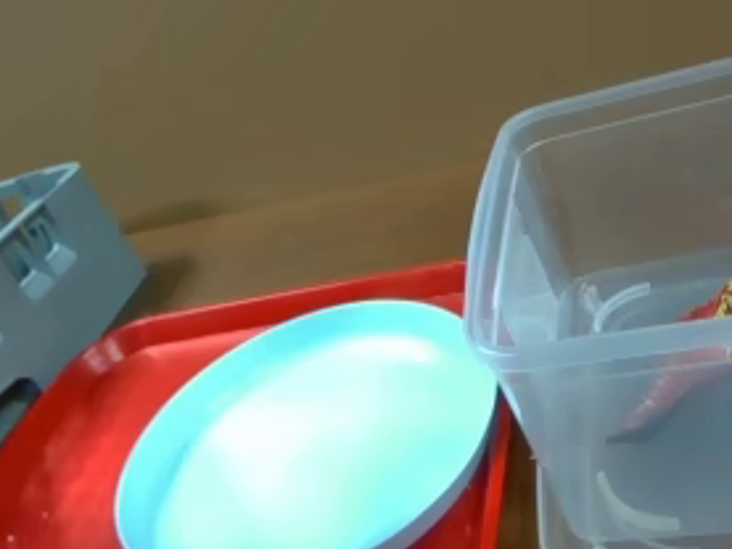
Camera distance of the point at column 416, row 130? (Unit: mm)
633
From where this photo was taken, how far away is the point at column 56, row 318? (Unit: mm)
564
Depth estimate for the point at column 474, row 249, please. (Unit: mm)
312
